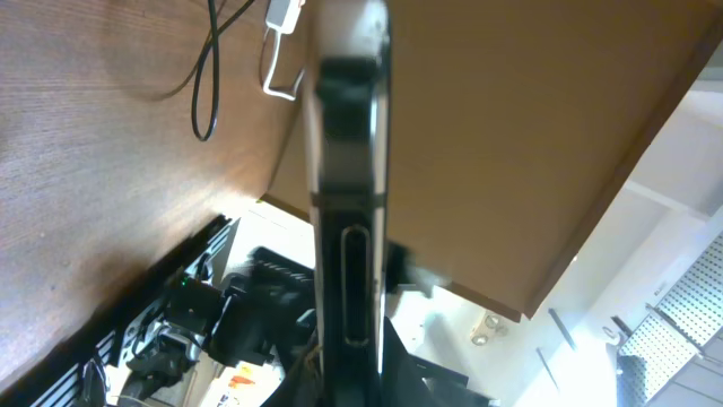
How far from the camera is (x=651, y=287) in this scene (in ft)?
7.649

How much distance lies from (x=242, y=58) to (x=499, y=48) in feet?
1.929

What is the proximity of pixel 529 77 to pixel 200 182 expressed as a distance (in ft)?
2.338

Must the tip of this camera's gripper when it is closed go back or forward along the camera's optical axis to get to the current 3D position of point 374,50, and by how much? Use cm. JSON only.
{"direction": "back", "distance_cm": 4.8}

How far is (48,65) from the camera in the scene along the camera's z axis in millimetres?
205

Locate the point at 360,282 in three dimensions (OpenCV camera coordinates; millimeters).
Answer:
(0, 12, 58)

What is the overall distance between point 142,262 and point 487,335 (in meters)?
3.281

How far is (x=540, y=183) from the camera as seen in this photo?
2.886 feet

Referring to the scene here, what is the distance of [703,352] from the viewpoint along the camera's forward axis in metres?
1.808

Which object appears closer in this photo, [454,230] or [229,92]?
[229,92]

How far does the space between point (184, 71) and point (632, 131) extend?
0.916 meters

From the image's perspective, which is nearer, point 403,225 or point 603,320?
point 403,225

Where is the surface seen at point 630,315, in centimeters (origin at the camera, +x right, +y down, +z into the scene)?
(175.8, 72.8, 237.7)

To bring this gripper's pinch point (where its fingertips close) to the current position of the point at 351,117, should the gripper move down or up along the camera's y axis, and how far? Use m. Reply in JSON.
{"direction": "up", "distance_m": 0.045}

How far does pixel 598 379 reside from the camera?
234.9cm

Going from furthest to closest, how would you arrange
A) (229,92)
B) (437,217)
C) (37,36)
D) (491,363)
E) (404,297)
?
(491,363)
(437,217)
(229,92)
(404,297)
(37,36)

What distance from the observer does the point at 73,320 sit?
336 millimetres

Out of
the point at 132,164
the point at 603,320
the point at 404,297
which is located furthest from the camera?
the point at 603,320

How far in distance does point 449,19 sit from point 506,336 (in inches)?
120.17

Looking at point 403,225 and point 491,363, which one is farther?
point 491,363

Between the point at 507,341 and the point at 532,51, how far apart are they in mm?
3009

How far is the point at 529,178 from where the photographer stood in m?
0.879

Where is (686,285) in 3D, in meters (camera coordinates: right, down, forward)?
(1.839, 0.458, 2.061)

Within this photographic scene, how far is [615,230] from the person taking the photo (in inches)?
104.45

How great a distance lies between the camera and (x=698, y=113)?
1876 mm

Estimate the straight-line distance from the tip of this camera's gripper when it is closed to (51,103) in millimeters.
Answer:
241

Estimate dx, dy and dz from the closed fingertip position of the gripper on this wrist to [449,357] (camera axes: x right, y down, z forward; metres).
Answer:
(0.791, 1.361, 3.237)
